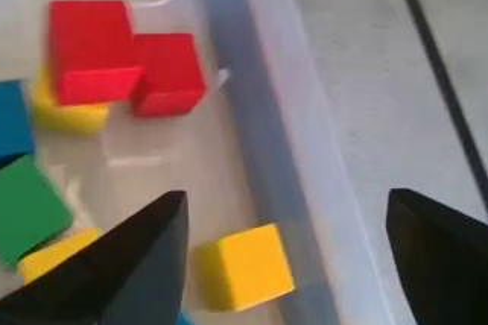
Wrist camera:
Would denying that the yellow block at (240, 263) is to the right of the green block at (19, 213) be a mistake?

Yes.

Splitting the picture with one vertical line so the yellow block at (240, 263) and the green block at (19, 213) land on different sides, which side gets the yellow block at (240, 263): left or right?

Right.

